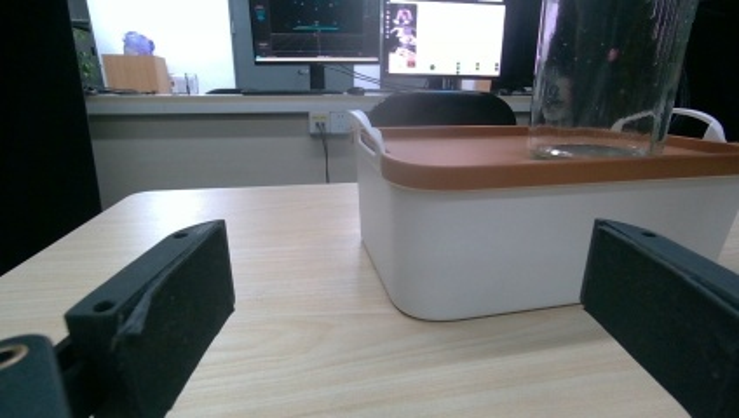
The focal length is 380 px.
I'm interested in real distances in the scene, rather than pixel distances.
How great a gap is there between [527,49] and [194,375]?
217.5 centimetres

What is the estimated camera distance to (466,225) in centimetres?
21.1

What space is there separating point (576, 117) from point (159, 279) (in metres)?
0.235

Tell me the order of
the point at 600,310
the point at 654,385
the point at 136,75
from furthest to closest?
the point at 136,75 > the point at 654,385 > the point at 600,310

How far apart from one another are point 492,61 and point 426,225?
1.873 m

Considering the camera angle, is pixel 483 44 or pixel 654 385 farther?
pixel 483 44

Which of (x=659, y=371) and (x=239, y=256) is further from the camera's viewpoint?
(x=239, y=256)

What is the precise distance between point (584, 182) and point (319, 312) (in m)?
0.177

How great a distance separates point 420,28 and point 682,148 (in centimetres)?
165.3

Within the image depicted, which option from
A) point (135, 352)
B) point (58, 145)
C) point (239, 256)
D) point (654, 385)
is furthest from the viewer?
point (58, 145)

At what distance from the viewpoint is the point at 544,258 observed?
0.758 ft

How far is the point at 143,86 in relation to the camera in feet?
12.363

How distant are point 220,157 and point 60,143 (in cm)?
51.9

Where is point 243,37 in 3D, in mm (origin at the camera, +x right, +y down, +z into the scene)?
(-1189, -1617, 3535)

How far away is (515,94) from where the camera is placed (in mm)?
1705

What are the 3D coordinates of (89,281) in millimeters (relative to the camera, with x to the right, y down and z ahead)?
(-211, 54, 283)

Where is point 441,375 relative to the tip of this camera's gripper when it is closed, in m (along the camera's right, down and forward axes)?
(0.027, 0.077, 0.078)

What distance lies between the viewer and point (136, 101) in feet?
4.564

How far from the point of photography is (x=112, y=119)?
55.60 inches

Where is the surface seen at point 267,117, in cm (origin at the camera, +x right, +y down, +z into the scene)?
(-40.2, -36.1, 148.5)

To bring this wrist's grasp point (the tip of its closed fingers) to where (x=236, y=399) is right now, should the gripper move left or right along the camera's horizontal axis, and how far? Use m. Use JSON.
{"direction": "left", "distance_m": 0.071}

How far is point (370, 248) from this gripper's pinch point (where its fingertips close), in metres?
0.208

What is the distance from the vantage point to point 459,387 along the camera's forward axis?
183mm

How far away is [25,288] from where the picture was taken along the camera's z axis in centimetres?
27.4

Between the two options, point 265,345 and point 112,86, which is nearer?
point 265,345

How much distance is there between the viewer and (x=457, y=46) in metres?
1.790

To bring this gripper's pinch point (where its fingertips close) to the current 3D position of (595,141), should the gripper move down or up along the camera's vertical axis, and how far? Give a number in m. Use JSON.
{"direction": "up", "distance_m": 0.047}
